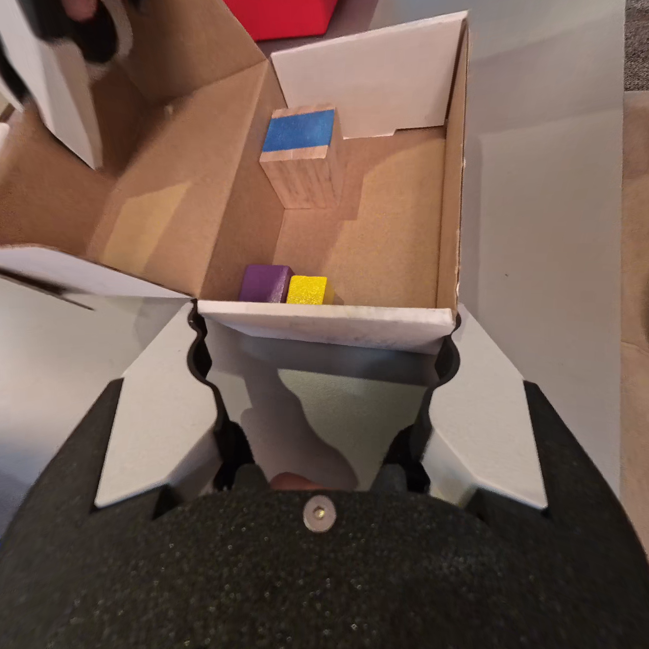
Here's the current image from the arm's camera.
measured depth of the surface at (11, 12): 100 mm
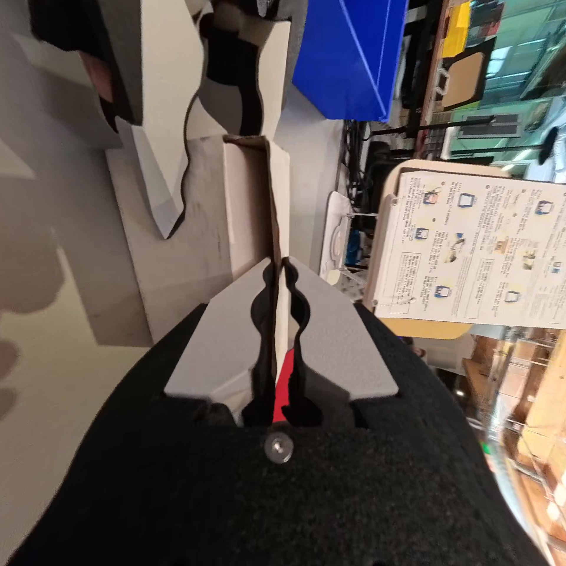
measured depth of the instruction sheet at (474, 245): 460 mm
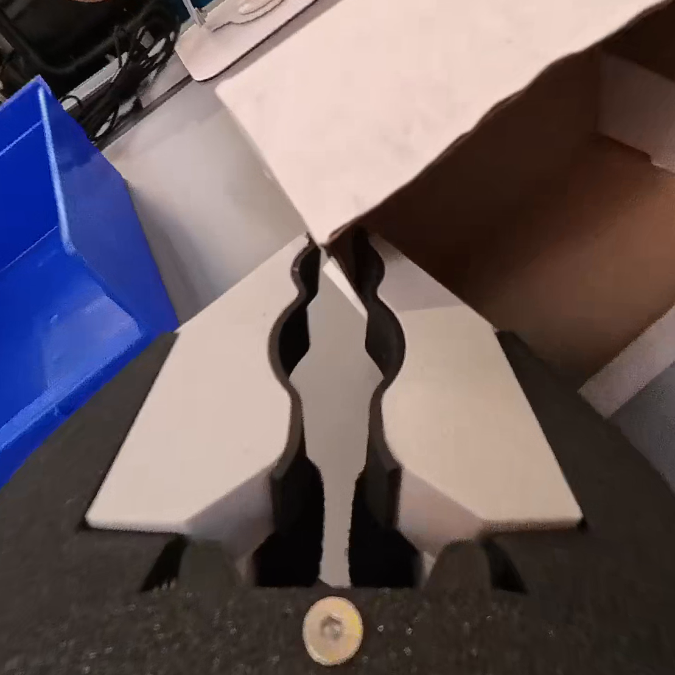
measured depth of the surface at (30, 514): 67 mm
